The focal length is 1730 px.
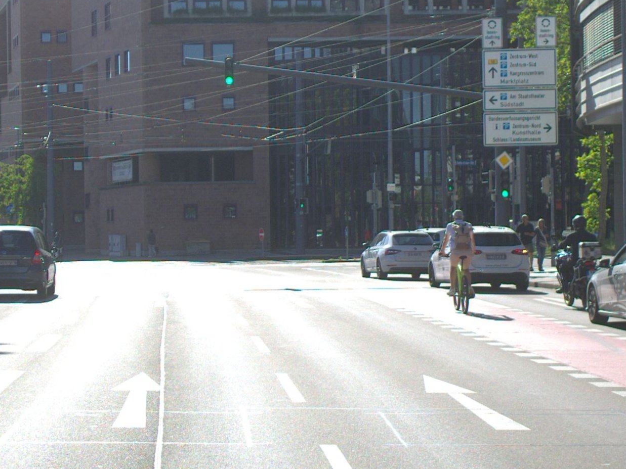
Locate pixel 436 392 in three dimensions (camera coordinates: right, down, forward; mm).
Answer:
(1171, 1491, 16445)

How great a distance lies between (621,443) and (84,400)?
4894 mm

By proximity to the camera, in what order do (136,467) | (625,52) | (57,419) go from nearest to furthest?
(136,467), (57,419), (625,52)

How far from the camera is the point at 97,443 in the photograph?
39.9ft

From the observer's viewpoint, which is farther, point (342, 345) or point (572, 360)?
point (342, 345)

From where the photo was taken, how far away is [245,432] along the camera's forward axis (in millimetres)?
13060

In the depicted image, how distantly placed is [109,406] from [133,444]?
2445 mm

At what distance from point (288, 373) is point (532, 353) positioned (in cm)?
439

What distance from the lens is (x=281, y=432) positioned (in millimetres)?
13046

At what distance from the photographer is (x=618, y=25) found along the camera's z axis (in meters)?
47.1

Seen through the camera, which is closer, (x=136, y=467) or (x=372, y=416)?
(x=136, y=467)

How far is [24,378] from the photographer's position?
17160 mm

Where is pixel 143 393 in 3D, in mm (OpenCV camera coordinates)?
(-1541, 1442, 15710)

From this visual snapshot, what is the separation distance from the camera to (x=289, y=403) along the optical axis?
50.3 ft

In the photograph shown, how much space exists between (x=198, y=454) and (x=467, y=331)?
48.2ft

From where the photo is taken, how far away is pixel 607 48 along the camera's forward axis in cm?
4919

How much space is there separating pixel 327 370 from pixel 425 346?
3.90 m

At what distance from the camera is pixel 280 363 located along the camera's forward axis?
1929 cm

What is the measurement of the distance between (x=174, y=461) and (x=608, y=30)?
128 ft

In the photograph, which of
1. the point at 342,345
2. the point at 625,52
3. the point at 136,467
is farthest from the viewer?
the point at 625,52

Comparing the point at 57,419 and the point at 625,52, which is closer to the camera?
the point at 57,419

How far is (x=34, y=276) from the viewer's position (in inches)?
1373

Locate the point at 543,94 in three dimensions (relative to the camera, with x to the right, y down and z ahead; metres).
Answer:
(6.89, -4.18, 52.29)
